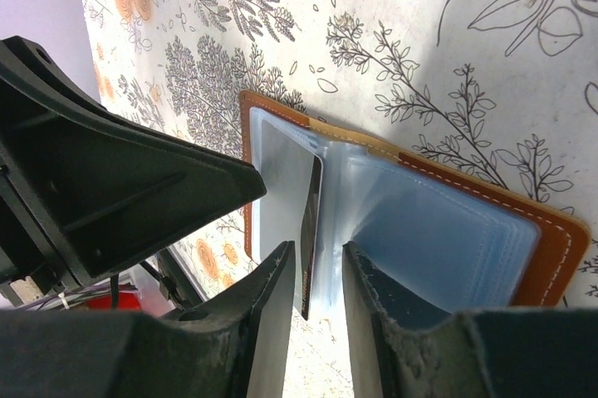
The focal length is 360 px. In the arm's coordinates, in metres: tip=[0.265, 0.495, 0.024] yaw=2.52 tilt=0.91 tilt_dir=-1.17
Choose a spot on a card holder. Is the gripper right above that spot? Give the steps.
Card holder: pixel (361, 155)
Where the gripper would land: (335, 238)
Offset right in the image ≈ 0.011 m
Offset up in the image ≈ 0.040 m
Image right, in the arm's axes = (cos(yaw), sin(yaw)) = (cos(2.52), sin(2.52)) = (-0.813, 0.582)
Image up, in the arm's axes = (-sin(yaw), cos(yaw)) = (-0.582, -0.813)
Move = offset right × image right + offset up × image up = 0.011 × (-0.813, 0.582) + 0.040 × (-0.582, -0.813) = (-0.032, -0.026) m
New position = tip + move = (0.265, 0.495) + (-0.032, -0.026) = (0.233, 0.469) m
Distance to move = √((-0.032)² + (-0.026)²) = 0.041 m
Lined up (within 0.02 m)? 0.041 ≥ 0.02, so no
